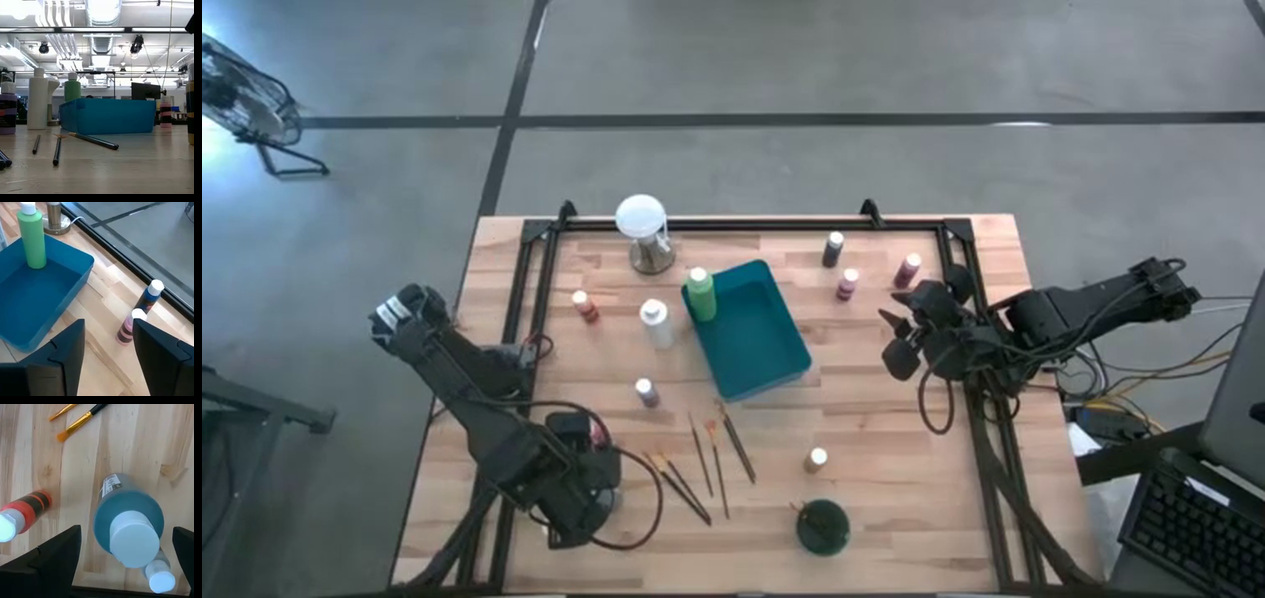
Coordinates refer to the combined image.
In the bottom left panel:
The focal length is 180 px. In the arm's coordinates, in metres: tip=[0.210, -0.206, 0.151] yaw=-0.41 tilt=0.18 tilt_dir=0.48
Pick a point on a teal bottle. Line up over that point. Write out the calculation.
Teal bottle: at (127, 522)
Going straight down, the gripper lands at: (128, 532)
Offset right in the picture: about -0.002 m
Offset up in the picture: about 0.009 m
Picture right, in the arm's axes = (cos(yaw), sin(yaw)) = (cos(-0.41), sin(-0.41)) = (0.917, -0.399)
Picture up, in the arm's axes = (-sin(yaw), cos(yaw)) = (0.399, 0.917)
Move = offset right * picture right + offset up * picture up = -0.002 * (0.917, -0.399) + 0.009 * (0.399, 0.917) = (0.002, 0.009) m
Goal = tip + move = (0.210, -0.206) + (0.002, 0.009) = (0.212, -0.197) m
Length of the move = sqrt(0.002^2 + 0.009^2) = 0.009 m
Lined up to begin with (within 0.02 m)? 0.009 < 0.02, so yes
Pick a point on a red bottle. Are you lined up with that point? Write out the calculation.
Red bottle: at (19, 514)
Going straight down, the gripper lands at: (128, 532)
Offset right in the picture: about -0.092 m
Offset up in the picture: about -0.004 m
Picture right, in the arm's axes = (cos(yaw), sin(yaw)) = (cos(-0.41), sin(-0.41)) = (0.917, -0.399)
Picture up, in the arm's axes = (-sin(yaw), cos(yaw)) = (0.399, 0.917)
Move = offset right * picture right + offset up * picture up = -0.092 * (0.917, -0.399) + (-0.004) * (0.399, 0.917) = (-0.086, 0.033) m
Goal = tip + move = (0.210, -0.206) + (-0.086, 0.033) = (0.124, -0.173) m
Length of the move = sqrt((-0.086)^2 + 0.033^2) = 0.092 m
Lined up (within 0.02 m)? 0.092 >= 0.02, so no
